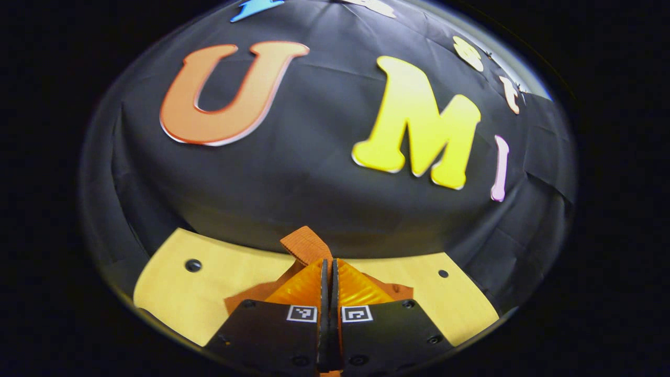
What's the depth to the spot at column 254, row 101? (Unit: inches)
10.7 inches
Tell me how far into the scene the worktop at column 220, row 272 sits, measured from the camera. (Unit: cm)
31.2 centimetres
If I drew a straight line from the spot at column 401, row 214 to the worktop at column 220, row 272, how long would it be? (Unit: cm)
51.4 centimetres
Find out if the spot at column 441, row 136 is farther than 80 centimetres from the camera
nope
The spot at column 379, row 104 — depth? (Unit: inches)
12.3 inches
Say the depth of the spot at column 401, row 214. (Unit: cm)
42.1 centimetres
